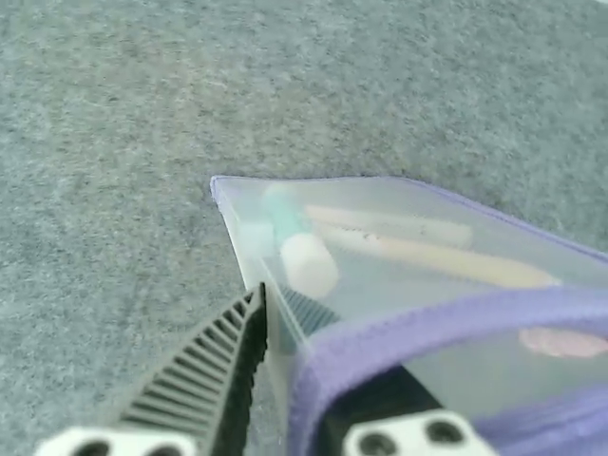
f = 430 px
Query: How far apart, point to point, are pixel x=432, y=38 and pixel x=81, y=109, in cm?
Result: 25.6
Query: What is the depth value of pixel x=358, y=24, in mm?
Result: 321
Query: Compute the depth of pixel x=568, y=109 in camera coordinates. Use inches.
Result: 13.3
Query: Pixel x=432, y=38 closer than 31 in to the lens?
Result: yes
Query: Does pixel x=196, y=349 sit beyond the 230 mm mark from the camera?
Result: no
